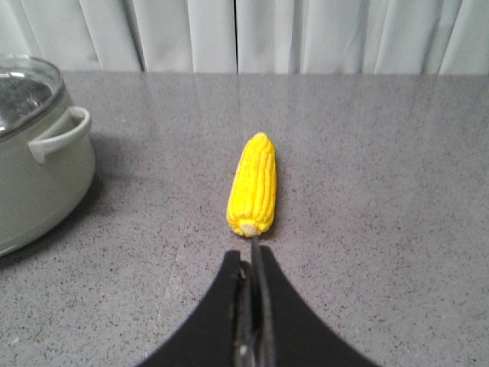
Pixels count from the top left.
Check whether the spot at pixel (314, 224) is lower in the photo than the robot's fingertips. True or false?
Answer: False.
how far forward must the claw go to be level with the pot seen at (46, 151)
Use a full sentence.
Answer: Along where the gripper points, the separation between its tips and the pot seen at (46, 151) is 241 mm.
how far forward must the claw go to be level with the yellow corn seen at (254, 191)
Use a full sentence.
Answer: Along where the gripper points, the separation between its tips and the yellow corn seen at (254, 191) is 273 mm.
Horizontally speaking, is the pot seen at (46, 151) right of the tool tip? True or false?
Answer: False
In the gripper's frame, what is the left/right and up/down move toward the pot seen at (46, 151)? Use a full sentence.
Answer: The alignment correction needed for the pot seen at (46, 151) in the gripper's own frame is 188 mm to the left and 33 mm down.
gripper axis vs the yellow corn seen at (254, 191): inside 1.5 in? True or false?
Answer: False
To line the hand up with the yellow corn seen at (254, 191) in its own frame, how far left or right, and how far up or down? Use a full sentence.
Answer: The in-plane displacement from the gripper axis to the yellow corn seen at (254, 191) amounts to 8 mm to the right and 87 mm down.
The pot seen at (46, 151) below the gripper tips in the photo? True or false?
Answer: False.
